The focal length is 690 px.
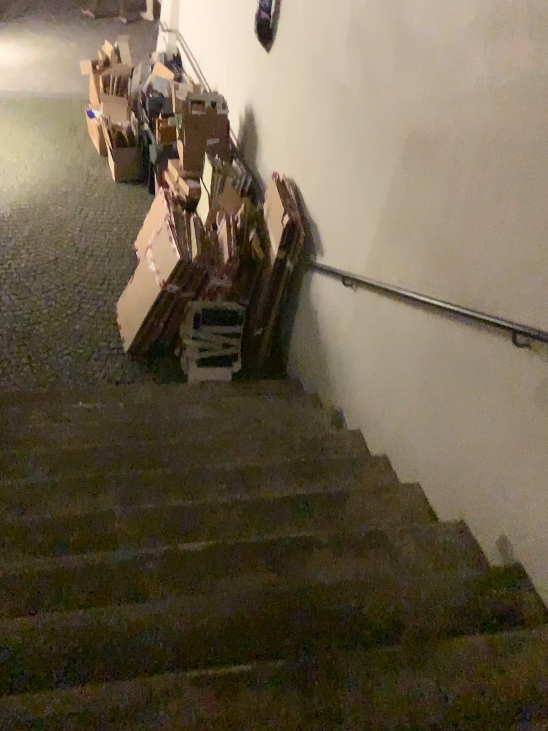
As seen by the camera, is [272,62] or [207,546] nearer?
[207,546]

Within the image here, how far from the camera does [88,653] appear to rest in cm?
197

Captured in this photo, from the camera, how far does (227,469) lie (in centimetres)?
333

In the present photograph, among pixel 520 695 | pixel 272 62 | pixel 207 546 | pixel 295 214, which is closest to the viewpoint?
pixel 520 695

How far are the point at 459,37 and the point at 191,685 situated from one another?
2389mm

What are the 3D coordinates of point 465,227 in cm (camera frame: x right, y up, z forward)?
(74, 53, 263)

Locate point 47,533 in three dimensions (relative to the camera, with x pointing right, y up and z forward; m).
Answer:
(-0.88, -0.65, 2.64)

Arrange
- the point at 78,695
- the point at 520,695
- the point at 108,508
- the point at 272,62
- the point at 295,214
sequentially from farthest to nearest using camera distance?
1. the point at 272,62
2. the point at 295,214
3. the point at 108,508
4. the point at 520,695
5. the point at 78,695

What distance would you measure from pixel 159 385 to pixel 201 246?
1.00m

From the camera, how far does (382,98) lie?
3.20m

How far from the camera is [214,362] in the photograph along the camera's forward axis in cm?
470

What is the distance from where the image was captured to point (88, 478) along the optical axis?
312cm

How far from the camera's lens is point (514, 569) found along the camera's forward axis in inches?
94.0

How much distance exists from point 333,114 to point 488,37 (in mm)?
1443

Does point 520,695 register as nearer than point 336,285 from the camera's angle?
Yes

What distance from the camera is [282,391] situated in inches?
182

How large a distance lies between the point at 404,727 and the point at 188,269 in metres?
3.46

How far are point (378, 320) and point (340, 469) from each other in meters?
0.77

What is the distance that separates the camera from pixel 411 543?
2675 mm

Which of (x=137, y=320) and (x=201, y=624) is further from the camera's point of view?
(x=137, y=320)

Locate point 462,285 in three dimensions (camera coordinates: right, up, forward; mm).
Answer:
(736, 312, 2674)

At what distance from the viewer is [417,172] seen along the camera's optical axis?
2958 millimetres

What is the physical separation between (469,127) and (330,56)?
148 cm
